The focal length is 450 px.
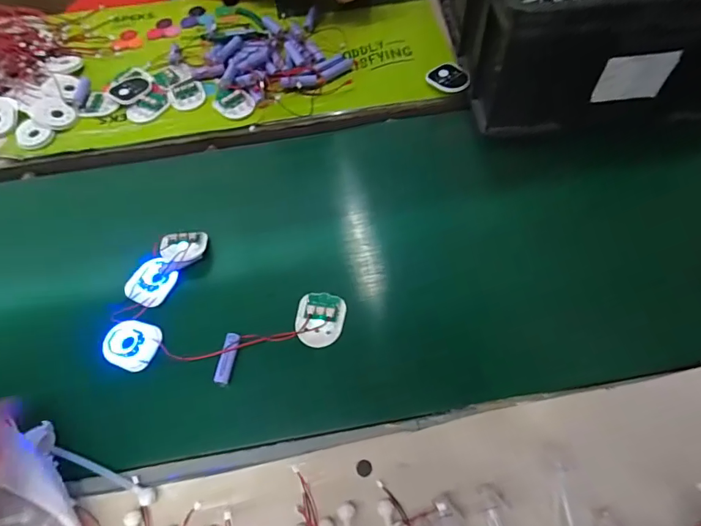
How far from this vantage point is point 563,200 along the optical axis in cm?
72.5

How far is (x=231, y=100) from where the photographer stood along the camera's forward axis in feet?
2.055

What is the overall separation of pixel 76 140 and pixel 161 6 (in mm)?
338

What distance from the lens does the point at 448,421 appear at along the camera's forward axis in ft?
1.339

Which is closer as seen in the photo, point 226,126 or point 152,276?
point 152,276

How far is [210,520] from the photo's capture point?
374mm

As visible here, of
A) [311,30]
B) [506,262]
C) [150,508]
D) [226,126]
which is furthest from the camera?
[506,262]

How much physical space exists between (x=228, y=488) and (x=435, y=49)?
0.648 meters

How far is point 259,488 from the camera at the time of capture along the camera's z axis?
37.9cm

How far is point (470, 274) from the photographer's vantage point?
828 mm

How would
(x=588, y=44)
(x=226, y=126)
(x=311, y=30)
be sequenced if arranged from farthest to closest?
1. (x=311, y=30)
2. (x=226, y=126)
3. (x=588, y=44)

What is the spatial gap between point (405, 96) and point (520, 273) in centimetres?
38.4

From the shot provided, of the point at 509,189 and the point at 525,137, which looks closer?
the point at 525,137

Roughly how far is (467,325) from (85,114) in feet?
2.333

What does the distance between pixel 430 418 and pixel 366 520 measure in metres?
0.101

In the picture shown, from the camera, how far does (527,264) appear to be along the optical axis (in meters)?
0.797

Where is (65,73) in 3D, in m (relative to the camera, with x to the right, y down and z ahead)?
(-0.429, -0.286, 0.671)

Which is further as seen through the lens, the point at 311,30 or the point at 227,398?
the point at 311,30

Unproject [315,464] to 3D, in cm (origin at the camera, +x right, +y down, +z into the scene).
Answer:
(-3.1, 17.8, 39.3)

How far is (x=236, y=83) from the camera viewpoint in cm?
63.4

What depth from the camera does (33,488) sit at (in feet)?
1.208

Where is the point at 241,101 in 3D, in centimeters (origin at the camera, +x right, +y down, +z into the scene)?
(-15.4, -22.9, 63.0)
